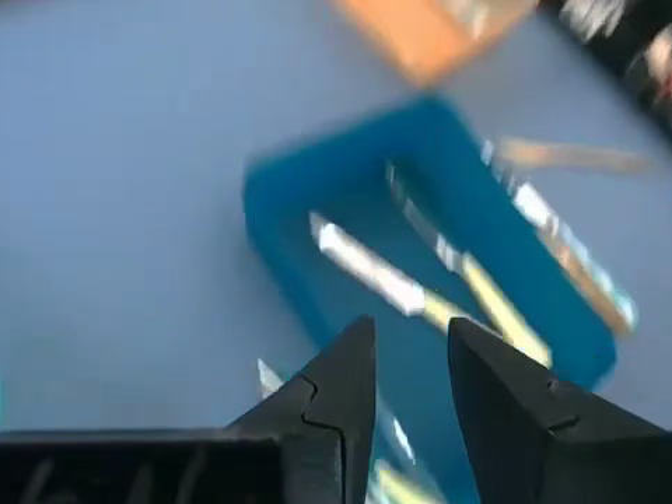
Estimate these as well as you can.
So how far is the spot at pixel column 402, row 475 from the spot at pixel column 451, row 452, in centimetres?
Answer:
Approx. 4.2 cm
The spot at pixel column 195, row 350 is how far from the camera, in centimetres?
Answer:
Approx. 29.3 cm
Can you tell me which is farther away, the spot at pixel column 501, row 258 or the spot at pixel column 667, row 308?
Answer:
The spot at pixel column 667, row 308
Depth estimate for the spot at pixel column 560, row 179, please. (in centimetres)
Answer:
Approx. 45.6 cm
